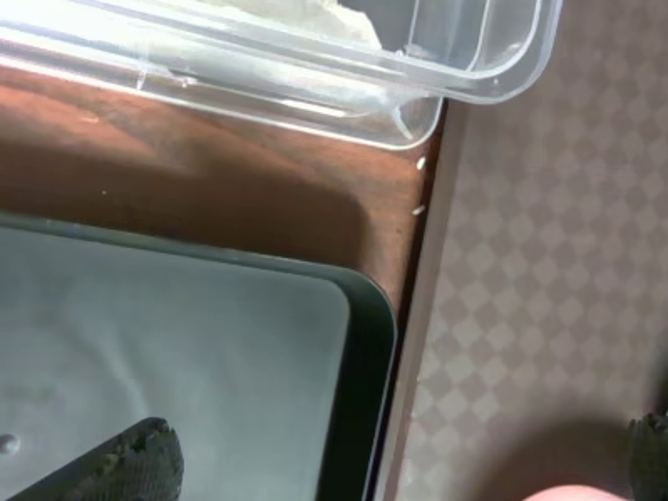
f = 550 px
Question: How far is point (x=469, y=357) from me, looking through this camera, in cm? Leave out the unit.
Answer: 25.3

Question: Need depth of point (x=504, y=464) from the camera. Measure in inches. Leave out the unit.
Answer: 10.2

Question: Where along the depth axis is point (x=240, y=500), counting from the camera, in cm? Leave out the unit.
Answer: 24.0

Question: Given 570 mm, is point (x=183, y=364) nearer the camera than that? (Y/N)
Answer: Y

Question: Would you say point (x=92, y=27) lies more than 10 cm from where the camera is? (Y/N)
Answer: Y

